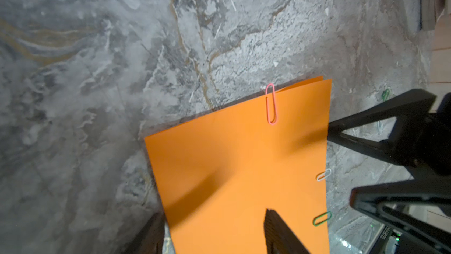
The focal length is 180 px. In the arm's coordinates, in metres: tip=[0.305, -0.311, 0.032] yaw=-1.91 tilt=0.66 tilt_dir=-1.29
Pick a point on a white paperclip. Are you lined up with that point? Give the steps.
White paperclip: pixel (324, 174)
Going straight down, the gripper lands at: (202, 205)
Offset right in the image: about 0.134 m
Offset up in the image: about -0.012 m, after correcting for the viewing angle (in raw pixels, the point is above the landing spot)
Image right, in the arm's axes = (cos(yaw), sin(yaw)) = (cos(-1.91), sin(-1.91)) = (-0.333, -0.943)
Image up, in the arm's axes = (-sin(yaw), cos(yaw)) = (0.943, -0.333)
Move = offset right * image right + offset up * image up = 0.134 * (-0.333, -0.943) + (-0.012) * (0.943, -0.333) = (-0.056, -0.122) m
Goal = tip + move = (0.305, -0.311) + (-0.056, -0.122) = (0.249, -0.433) m
Length of the move = sqrt((-0.056)^2 + (-0.122)^2) = 0.134 m
Lined up (within 0.02 m)? 0.134 >= 0.02, so no
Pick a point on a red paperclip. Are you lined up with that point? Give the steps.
Red paperclip: pixel (272, 123)
Going straight down, the gripper lands at: (202, 205)
Offset right in the image: about 0.055 m
Offset up in the image: about 0.042 m
Image right, in the arm's axes = (cos(yaw), sin(yaw)) = (cos(-1.91), sin(-1.91)) = (-0.333, -0.943)
Image up, in the arm's axes = (-sin(yaw), cos(yaw)) = (0.943, -0.333)
Move = offset right * image right + offset up * image up = 0.055 * (-0.333, -0.943) + 0.042 * (0.943, -0.333) = (0.021, -0.066) m
Goal = tip + move = (0.305, -0.311) + (0.021, -0.066) = (0.326, -0.377) m
Length of the move = sqrt(0.021^2 + (-0.066)^2) = 0.069 m
Lined up (within 0.02 m)? 0.069 >= 0.02, so no
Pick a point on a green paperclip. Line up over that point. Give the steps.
Green paperclip: pixel (329, 214)
Going straight down, the gripper lands at: (202, 205)
Offset right in the image: about 0.160 m
Offset up in the image: about -0.061 m
Image right, in the arm's axes = (cos(yaw), sin(yaw)) = (cos(-1.91), sin(-1.91)) = (-0.333, -0.943)
Image up, in the arm's axes = (-sin(yaw), cos(yaw)) = (0.943, -0.333)
Move = offset right * image right + offset up * image up = 0.160 * (-0.333, -0.943) + (-0.061) * (0.943, -0.333) = (-0.111, -0.131) m
Goal = tip + move = (0.305, -0.311) + (-0.111, -0.131) = (0.194, -0.442) m
Length of the move = sqrt((-0.111)^2 + (-0.131)^2) = 0.172 m
Already lined up (within 0.02 m)? 0.172 >= 0.02, so no
